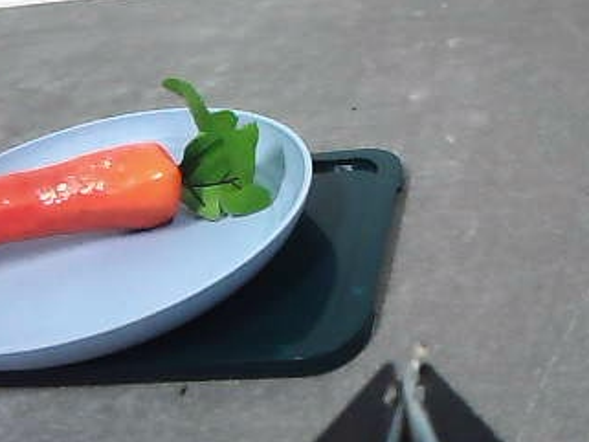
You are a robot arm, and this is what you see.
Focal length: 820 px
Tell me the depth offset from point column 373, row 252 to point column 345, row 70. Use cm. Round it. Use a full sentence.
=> The range offset of point column 345, row 70 beyond point column 373, row 252 is 20 centimeters.
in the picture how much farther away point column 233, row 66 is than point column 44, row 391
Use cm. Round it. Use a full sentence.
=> Along the depth axis, point column 233, row 66 lies beyond point column 44, row 391 by 26 centimeters.
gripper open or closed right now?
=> Looks closed
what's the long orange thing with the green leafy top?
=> A carrot, probably a toy
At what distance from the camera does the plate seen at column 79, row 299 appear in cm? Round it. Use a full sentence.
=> Relative to the camera, the plate seen at column 79, row 299 sits at a depth of 38 centimeters.
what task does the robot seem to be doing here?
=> It seems to be a pick-and-place task with the carrot and the plate, though one frame doesn't show if it's picking up or has just placed it.
